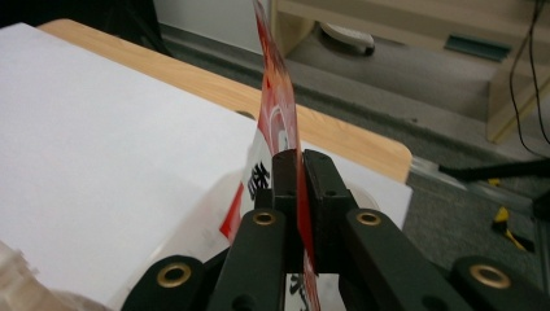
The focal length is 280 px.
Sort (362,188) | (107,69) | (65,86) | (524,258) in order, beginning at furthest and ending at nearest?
(524,258) > (107,69) > (65,86) > (362,188)

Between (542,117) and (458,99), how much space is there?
0.374 metres

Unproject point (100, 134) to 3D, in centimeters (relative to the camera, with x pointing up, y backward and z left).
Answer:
(2.8, -37.6, 23.3)

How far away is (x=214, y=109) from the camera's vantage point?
0.417 meters

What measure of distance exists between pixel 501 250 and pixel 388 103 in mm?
786

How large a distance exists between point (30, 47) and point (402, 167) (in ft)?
2.221

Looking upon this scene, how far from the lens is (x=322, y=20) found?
1.304 m

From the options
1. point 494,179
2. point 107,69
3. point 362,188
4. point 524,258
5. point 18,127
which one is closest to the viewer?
point 362,188

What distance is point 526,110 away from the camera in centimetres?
109.5

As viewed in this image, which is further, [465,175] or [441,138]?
[441,138]

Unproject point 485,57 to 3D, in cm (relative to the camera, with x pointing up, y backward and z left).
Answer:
(37.8, -108.2, -81.8)

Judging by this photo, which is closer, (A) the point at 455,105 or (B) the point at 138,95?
(B) the point at 138,95

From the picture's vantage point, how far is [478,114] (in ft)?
4.555

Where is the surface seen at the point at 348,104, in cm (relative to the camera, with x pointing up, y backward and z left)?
(25.6, -141.3, -37.0)

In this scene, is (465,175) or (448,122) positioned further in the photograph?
(448,122)

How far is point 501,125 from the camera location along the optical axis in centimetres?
119.2

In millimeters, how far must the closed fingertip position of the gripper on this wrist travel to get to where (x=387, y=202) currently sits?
247

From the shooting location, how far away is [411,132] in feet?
4.236

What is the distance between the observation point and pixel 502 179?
3.729 feet

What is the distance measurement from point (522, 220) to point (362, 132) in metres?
1.025

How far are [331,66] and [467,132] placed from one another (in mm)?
774

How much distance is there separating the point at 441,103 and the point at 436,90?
111 millimetres

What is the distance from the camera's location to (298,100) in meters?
1.428

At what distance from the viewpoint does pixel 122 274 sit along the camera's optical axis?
0.257 meters

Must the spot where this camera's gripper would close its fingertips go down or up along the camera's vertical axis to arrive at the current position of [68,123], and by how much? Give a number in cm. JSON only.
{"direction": "up", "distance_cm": 5.0}

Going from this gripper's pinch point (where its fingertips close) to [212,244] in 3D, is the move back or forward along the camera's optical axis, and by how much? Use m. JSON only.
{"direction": "forward", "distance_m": 0.165}

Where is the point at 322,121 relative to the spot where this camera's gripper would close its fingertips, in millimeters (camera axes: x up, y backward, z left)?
(59, -323, -65)
